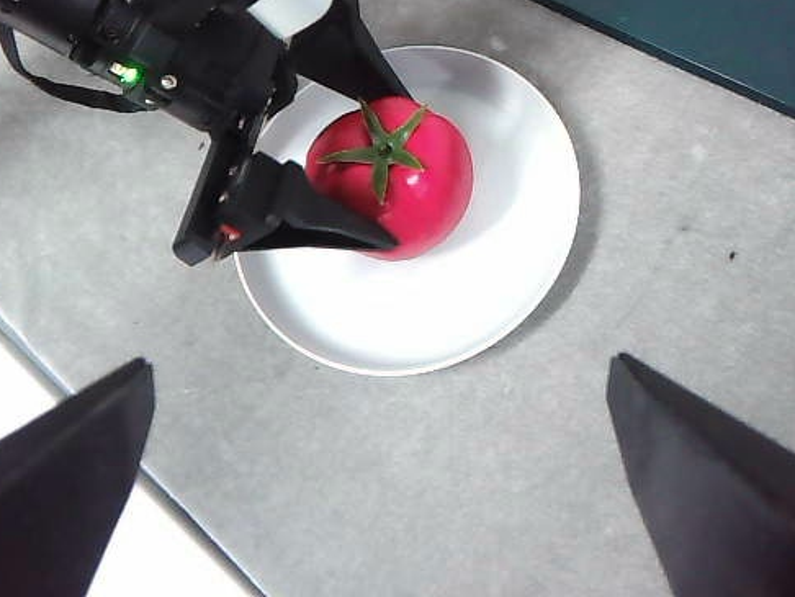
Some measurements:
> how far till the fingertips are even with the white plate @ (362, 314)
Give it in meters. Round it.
Approximately 0.23 meters.
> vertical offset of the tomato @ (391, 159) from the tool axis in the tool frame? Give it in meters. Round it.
It's 0.03 meters down.
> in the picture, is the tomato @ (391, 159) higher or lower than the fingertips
The tomato @ (391, 159) is higher in the picture.
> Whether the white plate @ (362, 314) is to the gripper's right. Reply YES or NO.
NO
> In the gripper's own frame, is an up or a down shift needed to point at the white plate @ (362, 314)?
Move the gripper down.
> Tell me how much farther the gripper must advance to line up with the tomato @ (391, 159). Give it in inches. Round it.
The tomato @ (391, 159) is 8 inches ahead.
